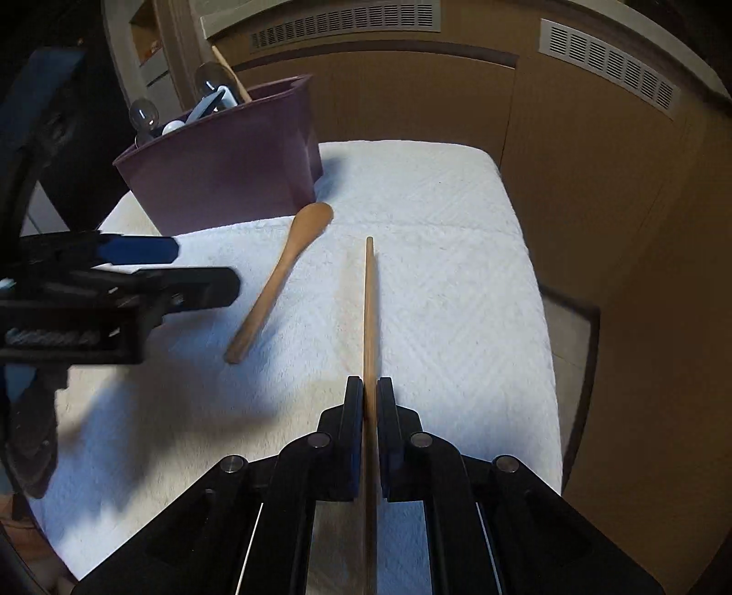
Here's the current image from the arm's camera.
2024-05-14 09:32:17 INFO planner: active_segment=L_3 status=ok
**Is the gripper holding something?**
Yes, a thin wooden stick.

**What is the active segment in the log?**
L_3

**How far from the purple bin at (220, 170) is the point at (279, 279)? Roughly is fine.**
11 centimeters

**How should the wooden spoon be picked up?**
Grip it gently around the middle of its handle and lift it straight up.

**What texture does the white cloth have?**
It has a quilted texture with faint diagonal lines.

